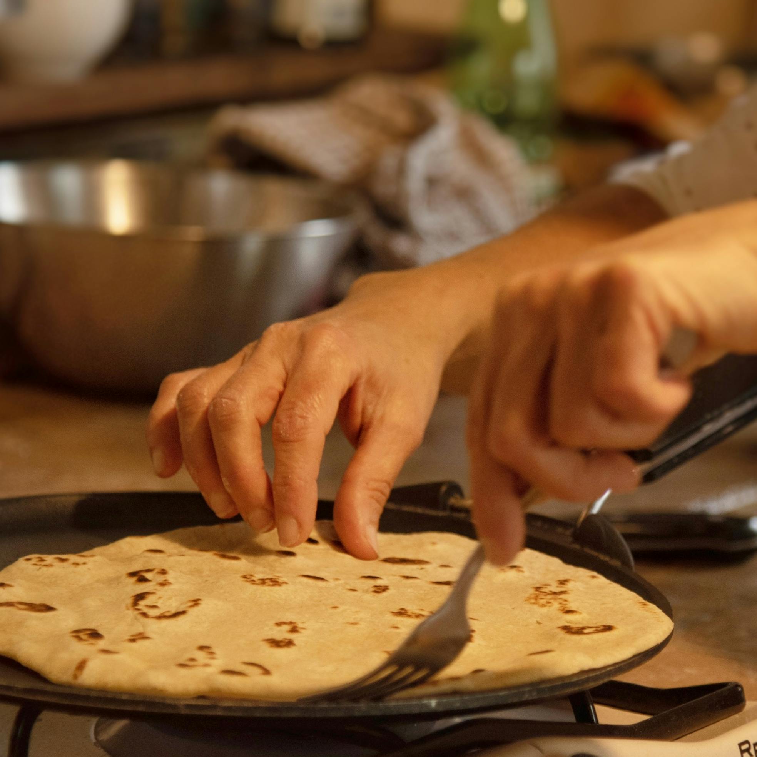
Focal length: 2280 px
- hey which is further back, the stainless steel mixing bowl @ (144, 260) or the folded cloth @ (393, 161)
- the folded cloth
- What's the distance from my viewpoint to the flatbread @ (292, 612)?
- approx. 927 mm
